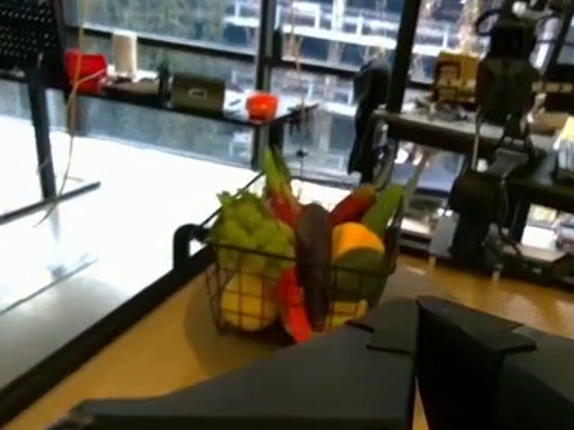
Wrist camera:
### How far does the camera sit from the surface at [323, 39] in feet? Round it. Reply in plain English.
Along the camera's viewing axis, the surface at [323, 39] is 12 ft out.

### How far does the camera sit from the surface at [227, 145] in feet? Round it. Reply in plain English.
Along the camera's viewing axis, the surface at [227, 145] is 13 ft out.

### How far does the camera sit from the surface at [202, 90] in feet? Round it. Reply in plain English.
Along the camera's viewing axis, the surface at [202, 90] is 7 ft out.

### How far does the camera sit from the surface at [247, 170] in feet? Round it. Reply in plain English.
Along the camera's viewing axis, the surface at [247, 170] is 13 ft out.

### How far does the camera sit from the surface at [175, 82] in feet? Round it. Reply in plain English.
Along the camera's viewing axis, the surface at [175, 82] is 7 ft out.

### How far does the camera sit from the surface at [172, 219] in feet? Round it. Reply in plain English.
Along the camera's viewing axis, the surface at [172, 219] is 10 ft out.

